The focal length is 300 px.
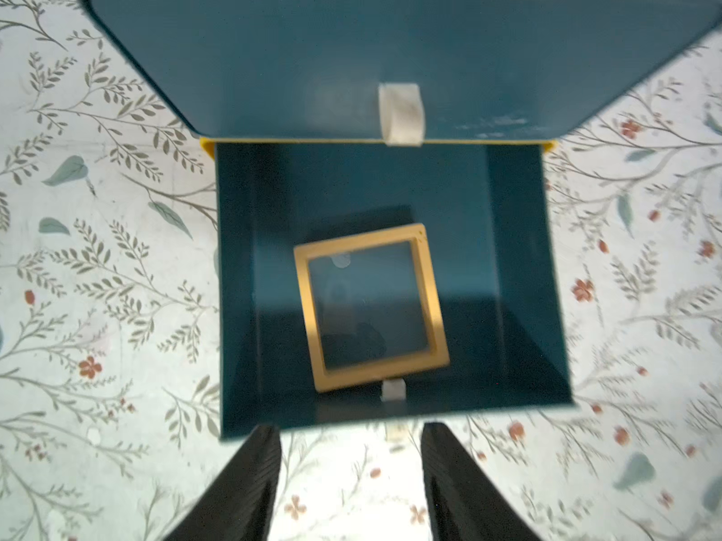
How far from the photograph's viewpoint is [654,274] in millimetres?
226

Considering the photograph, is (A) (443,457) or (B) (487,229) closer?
(A) (443,457)

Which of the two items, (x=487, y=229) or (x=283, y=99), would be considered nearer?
(x=283, y=99)

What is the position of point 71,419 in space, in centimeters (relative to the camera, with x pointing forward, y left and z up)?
(20.2, 19.4, -9.4)

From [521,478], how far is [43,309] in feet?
1.142

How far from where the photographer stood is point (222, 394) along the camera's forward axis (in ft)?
0.492

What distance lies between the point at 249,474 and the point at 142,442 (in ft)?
0.619

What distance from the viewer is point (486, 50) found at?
0.093 meters

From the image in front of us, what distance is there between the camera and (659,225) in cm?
23.0

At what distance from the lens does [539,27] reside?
0.086 metres

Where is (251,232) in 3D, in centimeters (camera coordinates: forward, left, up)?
(21.3, 7.8, 2.5)

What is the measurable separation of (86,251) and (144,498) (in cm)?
16.3

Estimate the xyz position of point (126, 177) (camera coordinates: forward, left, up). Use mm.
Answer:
(221, 172, 64)

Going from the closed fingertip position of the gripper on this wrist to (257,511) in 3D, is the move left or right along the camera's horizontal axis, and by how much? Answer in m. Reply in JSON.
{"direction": "left", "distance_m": 0.024}

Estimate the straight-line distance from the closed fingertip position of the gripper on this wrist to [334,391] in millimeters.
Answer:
114

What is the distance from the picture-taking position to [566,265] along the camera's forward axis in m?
0.224

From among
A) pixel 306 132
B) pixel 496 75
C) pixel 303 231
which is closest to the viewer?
pixel 496 75

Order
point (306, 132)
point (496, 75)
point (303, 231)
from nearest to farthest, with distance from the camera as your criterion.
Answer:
point (496, 75), point (306, 132), point (303, 231)

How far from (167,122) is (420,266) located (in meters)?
0.213

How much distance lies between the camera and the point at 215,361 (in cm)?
20.9

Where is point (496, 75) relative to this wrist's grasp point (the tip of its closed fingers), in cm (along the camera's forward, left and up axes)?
(0.8, -4.7, 11.2)

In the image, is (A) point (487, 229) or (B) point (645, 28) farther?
(A) point (487, 229)

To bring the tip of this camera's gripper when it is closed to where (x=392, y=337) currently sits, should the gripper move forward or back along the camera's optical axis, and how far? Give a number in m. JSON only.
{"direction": "forward", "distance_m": 0.118}

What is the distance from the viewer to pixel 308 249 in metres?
0.206

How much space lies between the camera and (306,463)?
8.05 inches

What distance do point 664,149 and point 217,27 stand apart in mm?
316

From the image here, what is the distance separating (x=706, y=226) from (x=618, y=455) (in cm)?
17.3
